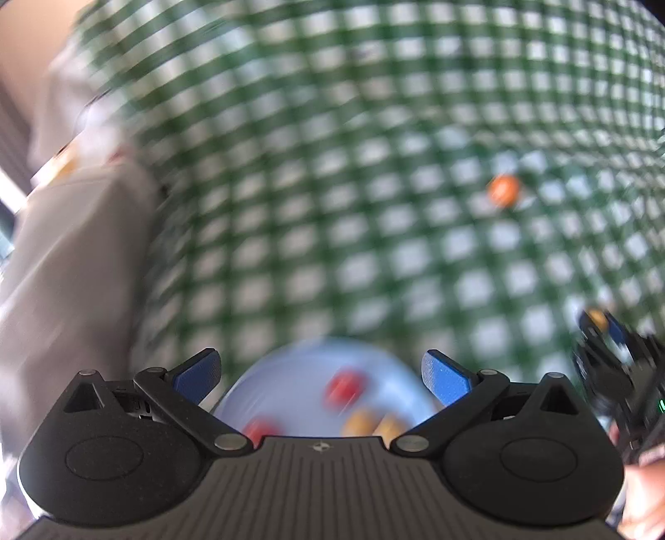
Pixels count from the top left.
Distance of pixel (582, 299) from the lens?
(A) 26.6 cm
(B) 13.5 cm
(A)
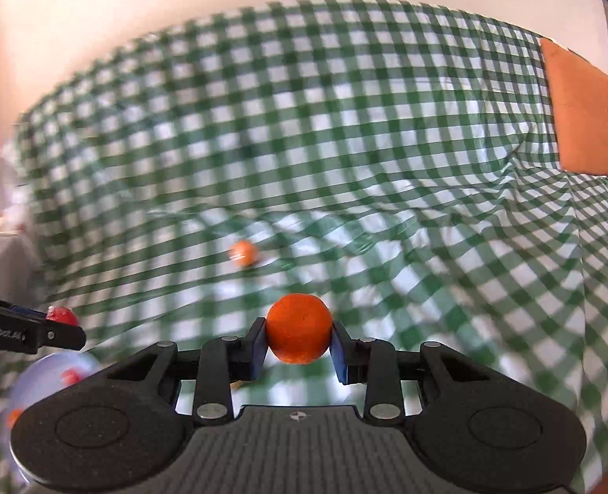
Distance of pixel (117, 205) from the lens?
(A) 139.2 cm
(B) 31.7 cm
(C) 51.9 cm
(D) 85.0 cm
(C)
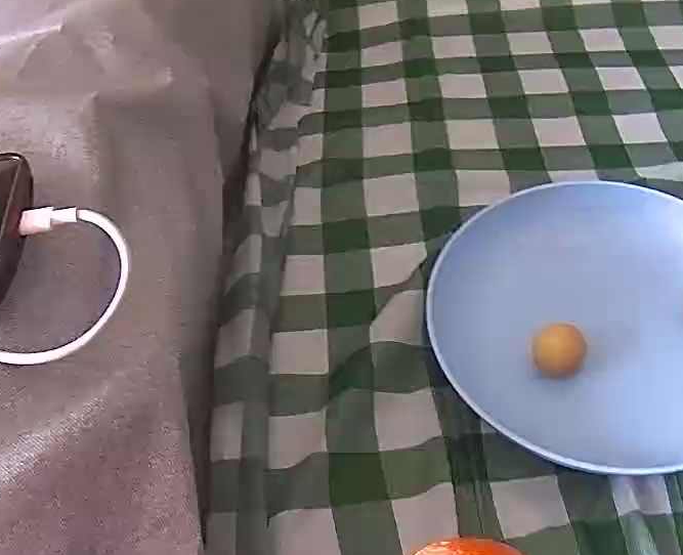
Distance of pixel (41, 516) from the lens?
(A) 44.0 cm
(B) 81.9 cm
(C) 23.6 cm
(C)
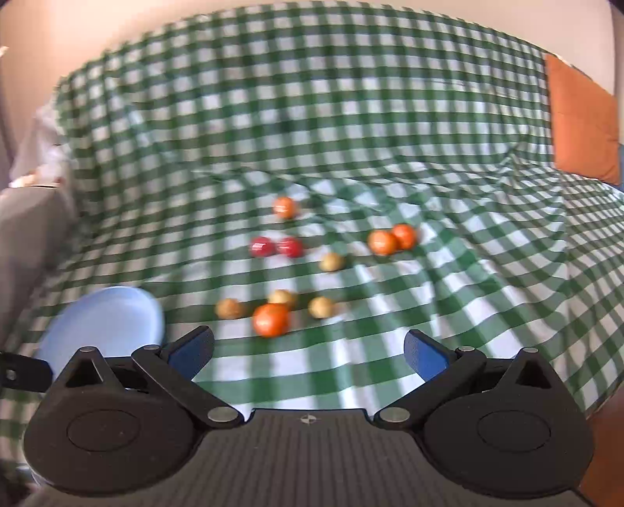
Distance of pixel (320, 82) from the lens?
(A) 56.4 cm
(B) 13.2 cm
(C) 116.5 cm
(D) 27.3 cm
(A)
